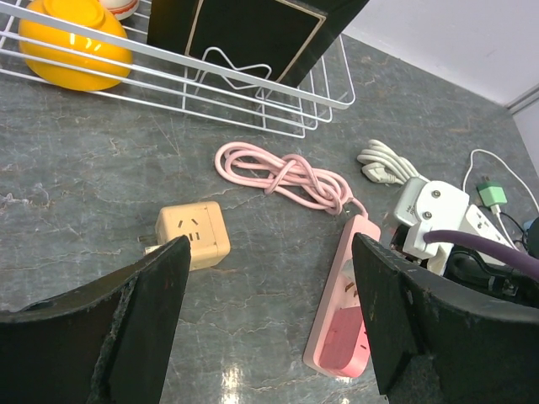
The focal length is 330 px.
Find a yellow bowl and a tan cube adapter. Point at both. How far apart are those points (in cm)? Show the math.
Yellow bowl: pixel (87, 13), depth: about 32.7 cm
Tan cube adapter: pixel (199, 220), depth: about 31.4 cm
Offset in the image plane: about 23.9 cm
Depth offset = 32.7 - 31.4 = 1.3 cm
Distance = sqrt(offset in the image plane^2 + depth offset^2) = sqrt(23.9^2 + 1.3^2) = 23.9 cm
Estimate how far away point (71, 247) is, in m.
0.310
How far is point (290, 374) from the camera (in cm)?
34.6
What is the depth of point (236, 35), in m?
0.356
